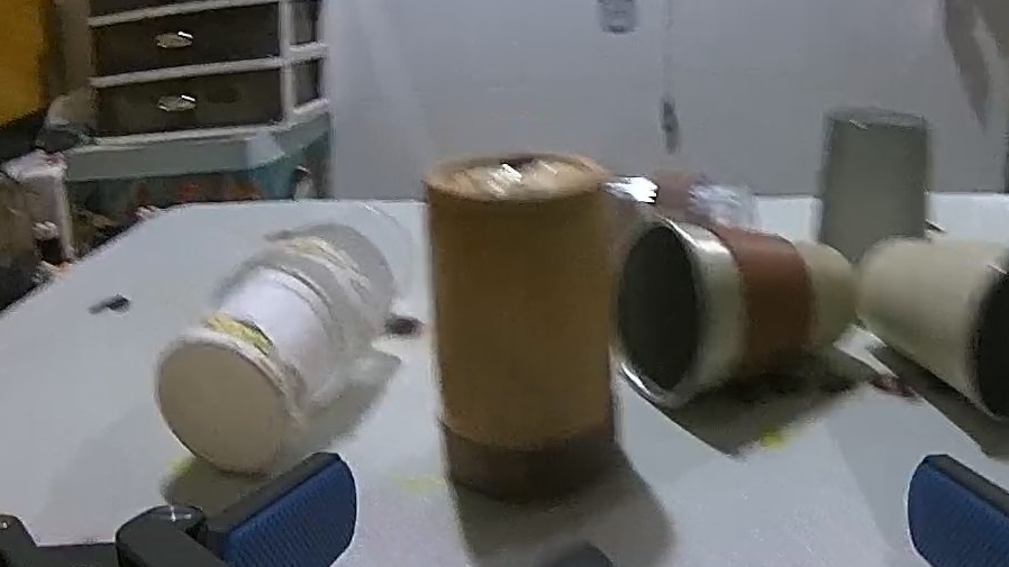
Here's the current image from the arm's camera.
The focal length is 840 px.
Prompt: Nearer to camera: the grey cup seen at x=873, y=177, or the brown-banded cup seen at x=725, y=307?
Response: brown-banded cup

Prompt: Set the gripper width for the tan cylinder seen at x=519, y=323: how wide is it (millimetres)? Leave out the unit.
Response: 67

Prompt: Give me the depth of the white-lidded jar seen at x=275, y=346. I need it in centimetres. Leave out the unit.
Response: 31.6

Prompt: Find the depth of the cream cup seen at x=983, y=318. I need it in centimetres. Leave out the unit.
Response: 34.0

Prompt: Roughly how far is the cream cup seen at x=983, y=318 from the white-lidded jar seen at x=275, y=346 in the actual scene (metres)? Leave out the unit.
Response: 0.297

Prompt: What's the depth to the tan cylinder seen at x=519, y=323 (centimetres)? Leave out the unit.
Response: 29.2

